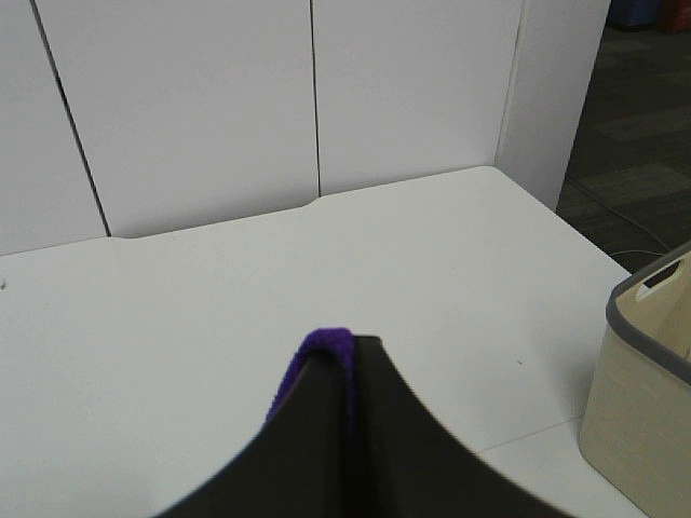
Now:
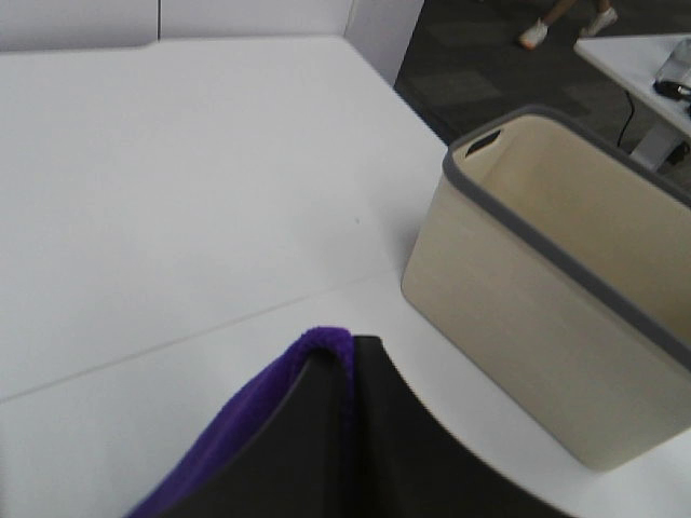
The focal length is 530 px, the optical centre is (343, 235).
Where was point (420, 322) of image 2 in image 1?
[608, 492]
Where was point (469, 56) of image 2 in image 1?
[649, 148]
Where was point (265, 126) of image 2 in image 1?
[417, 266]
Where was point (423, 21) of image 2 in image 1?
[590, 120]
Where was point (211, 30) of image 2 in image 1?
[366, 179]
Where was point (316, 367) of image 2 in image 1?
on the gripper
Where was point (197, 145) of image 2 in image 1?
[353, 291]
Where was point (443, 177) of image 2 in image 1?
[608, 327]
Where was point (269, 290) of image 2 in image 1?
hidden
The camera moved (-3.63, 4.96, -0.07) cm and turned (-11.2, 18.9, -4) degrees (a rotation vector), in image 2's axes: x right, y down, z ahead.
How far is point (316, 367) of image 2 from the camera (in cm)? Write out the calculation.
Same point in image 1: it moves with the camera, so can't triangulate
Depth ≈ 10.0 cm
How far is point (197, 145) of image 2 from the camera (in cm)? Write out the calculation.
Same point in image 1: (353, 291)
Lens distortion: small
With the camera's turn undone = (353, 291) rotated by (11.2, -18.9, 4) degrees = (172, 181)
Parallax in y = 181 - 145 = 36 px
Pixels from centre = 181 - 235 = -54 px
Depth = (focal length * move down - pixels from centre * move ahead) / parallax = (530 * 4.96 - (-54) * (-0.07)) / 36 = (2628.8 - 3.78) / 36 = 2625.02 / 36 = 72.9 cm
